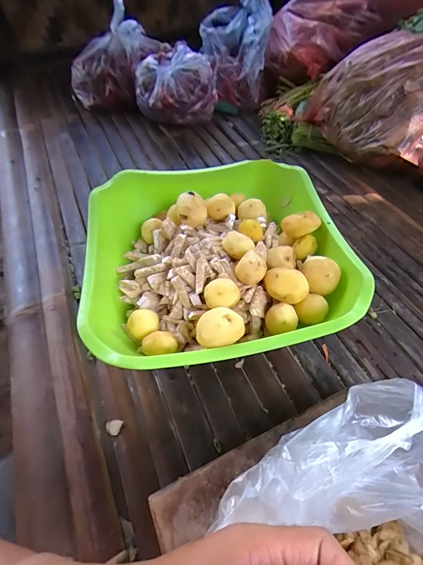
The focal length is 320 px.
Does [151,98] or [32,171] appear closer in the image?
[32,171]

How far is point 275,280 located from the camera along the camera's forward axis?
31.6 centimetres

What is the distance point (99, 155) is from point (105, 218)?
268 mm

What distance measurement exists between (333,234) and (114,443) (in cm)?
32.0

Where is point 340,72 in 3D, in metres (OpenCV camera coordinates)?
(0.210, -0.341, 0.525)

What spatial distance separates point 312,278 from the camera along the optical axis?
0.332m

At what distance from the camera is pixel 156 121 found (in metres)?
0.691

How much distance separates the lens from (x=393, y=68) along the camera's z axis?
47.7cm

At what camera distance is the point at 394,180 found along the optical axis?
21.88 inches

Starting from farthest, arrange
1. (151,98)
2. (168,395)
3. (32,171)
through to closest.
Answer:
(151,98)
(32,171)
(168,395)

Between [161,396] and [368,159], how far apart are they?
1.609 feet

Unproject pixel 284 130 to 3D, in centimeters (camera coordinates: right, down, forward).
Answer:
(14.2, -29.7, 63.0)

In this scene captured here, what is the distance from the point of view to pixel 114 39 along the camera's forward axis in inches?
28.08

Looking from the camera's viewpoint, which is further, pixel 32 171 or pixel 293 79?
pixel 293 79

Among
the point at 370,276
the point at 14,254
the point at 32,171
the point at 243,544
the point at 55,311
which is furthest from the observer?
the point at 32,171

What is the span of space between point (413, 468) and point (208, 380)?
0.196 meters

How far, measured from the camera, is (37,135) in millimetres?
702

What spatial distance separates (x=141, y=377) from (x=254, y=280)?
16.4 centimetres

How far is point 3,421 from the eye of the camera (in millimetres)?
924

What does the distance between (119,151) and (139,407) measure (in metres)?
0.484

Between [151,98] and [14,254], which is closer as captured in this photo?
[14,254]

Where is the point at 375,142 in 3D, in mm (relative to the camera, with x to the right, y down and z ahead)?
(255, -218, 502)

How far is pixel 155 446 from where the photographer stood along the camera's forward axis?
31.3cm
